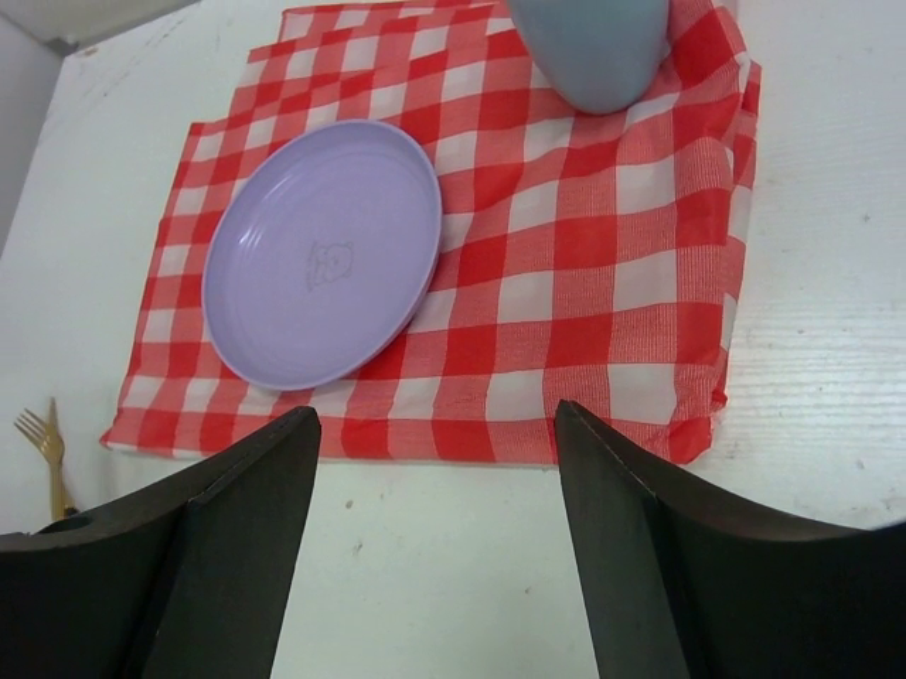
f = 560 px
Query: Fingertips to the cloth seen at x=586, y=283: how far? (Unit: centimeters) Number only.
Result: 17
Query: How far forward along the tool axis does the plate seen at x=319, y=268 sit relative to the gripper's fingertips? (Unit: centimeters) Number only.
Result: 22
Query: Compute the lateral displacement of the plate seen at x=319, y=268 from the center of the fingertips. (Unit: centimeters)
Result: 9 left
